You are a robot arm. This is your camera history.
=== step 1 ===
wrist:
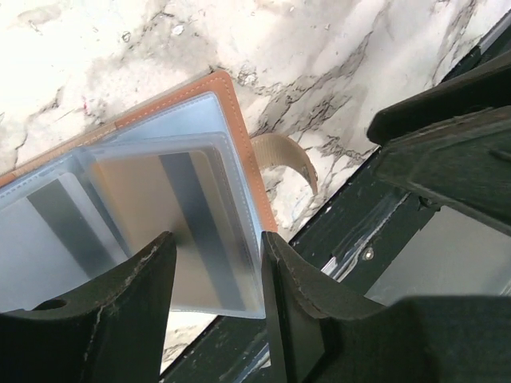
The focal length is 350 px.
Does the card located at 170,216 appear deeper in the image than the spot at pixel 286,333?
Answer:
yes
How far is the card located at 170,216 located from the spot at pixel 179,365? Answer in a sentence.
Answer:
The Euclidean distance from the card located at 170,216 to the spot at pixel 179,365 measures 0.125 meters.
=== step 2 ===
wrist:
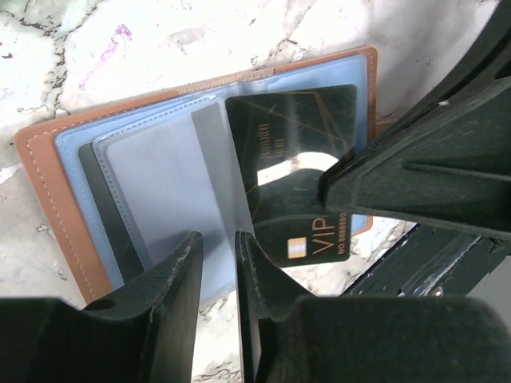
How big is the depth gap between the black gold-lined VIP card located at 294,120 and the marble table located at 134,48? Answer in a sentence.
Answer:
The camera's distance to the black gold-lined VIP card located at 294,120 is greater than its distance to the marble table located at 134,48 by 0.026 meters.
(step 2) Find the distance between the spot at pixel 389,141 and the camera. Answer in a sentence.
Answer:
Relative to the camera, the spot at pixel 389,141 sits at a depth of 0.143 meters.
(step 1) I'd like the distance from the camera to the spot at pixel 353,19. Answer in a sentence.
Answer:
From where the picture was taken, the spot at pixel 353,19 is about 0.210 meters away.
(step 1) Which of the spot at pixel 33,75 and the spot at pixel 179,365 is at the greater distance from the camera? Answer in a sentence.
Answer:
Comparing the spot at pixel 33,75 with the spot at pixel 179,365, the object at greater depth is the spot at pixel 179,365.
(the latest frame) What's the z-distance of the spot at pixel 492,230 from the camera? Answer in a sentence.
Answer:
The depth of the spot at pixel 492,230 is 0.141 meters.
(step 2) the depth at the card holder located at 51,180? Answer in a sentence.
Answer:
The depth of the card holder located at 51,180 is 0.112 meters.
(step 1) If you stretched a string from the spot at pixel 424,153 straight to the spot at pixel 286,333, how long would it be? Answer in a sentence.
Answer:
The estimated distance from the spot at pixel 286,333 to the spot at pixel 424,153 is 0.075 meters.
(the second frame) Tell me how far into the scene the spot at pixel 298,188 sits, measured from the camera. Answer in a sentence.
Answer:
In camera coordinates, the spot at pixel 298,188 has a depth of 0.157 meters.
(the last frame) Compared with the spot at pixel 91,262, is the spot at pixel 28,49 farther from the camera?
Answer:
no
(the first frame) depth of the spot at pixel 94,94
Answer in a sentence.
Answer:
Seen from the camera, the spot at pixel 94,94 lies at a depth of 0.137 meters.
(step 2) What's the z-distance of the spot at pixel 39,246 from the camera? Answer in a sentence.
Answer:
The camera is separated from the spot at pixel 39,246 by 0.124 meters.
